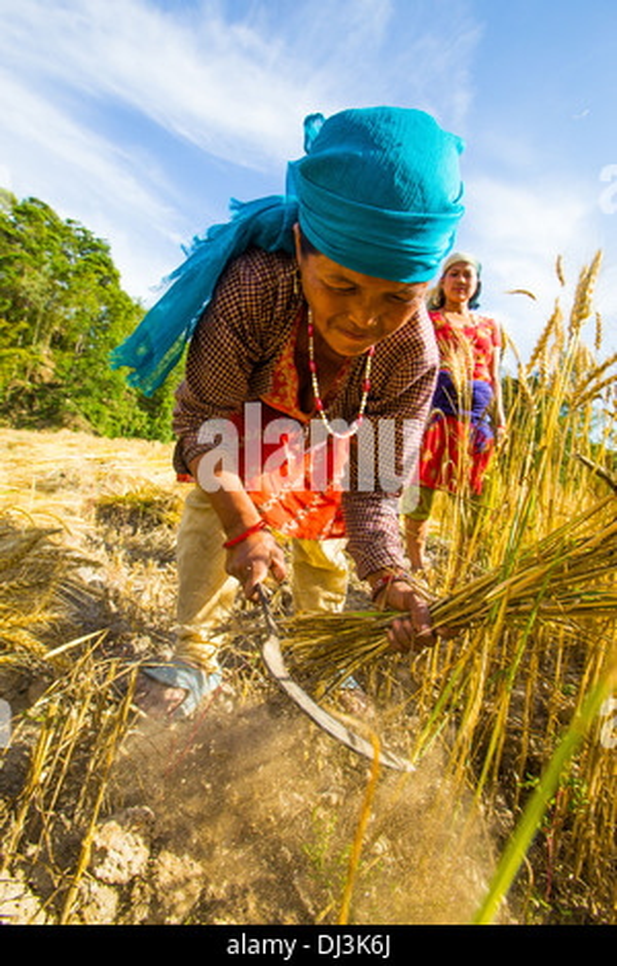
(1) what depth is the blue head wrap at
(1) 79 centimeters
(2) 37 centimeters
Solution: (1) 79 centimeters
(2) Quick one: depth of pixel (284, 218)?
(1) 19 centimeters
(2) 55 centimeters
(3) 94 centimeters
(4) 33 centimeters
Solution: (3) 94 centimeters
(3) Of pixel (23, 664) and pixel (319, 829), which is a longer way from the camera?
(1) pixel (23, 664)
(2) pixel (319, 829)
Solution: (1) pixel (23, 664)
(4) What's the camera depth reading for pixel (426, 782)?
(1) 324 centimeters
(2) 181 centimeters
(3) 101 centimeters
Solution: (3) 101 centimeters
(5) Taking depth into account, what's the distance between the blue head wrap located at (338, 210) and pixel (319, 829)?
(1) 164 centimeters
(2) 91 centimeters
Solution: (2) 91 centimeters
